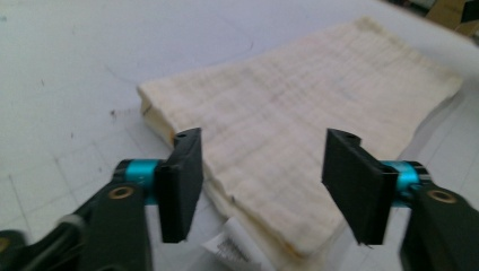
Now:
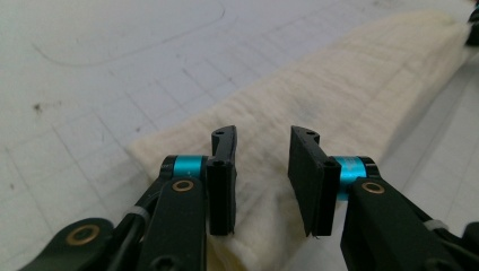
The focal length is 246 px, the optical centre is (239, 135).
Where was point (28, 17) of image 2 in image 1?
[101, 45]
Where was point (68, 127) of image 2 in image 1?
[136, 128]
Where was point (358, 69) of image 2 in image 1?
[368, 93]
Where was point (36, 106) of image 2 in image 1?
[112, 112]
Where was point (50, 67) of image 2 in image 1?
[119, 83]
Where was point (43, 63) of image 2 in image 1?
[114, 80]
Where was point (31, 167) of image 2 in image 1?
[111, 157]
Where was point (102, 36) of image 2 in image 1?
[156, 61]
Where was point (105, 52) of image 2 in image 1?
[160, 73]
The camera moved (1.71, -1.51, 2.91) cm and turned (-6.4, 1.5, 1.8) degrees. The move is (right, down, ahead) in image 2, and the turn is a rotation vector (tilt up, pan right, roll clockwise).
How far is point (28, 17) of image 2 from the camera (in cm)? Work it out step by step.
Same point in image 1: (101, 45)
Lens distortion: small
Without the rotation = (101, 45) rotated by (6.4, -1.5, -1.8) degrees = (82, 16)
Shift in x = 82 − 28 = 54 px
Pixels from centre = 82 − 239 = -157 px
Depth = (focal length × move right − pixels from centre × move ahead) ÷ shift = (246 × 1.71 − (-157) × 2.91) ÷ 54 = (420.66 − (-456.87)) ÷ 54 = 877.53 ÷ 54 = 16.3 cm
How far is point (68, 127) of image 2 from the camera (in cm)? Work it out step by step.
Same point in image 1: (136, 128)
Lens distortion: small
Without the rotation = (136, 128) rotated by (6.4, -1.5, -1.8) degrees = (127, 103)
Shift in x = 127 − 68 = 59 px
Pixels from centre = 127 − 239 = -112 px
Depth = (focal length × move right − pixels from centre × move ahead) ÷ shift = (246 × 1.71 − (-112) × 2.91) ÷ 59 = (420.66 − (-325.92)) ÷ 59 = 746.58 ÷ 59 = 12.7 cm
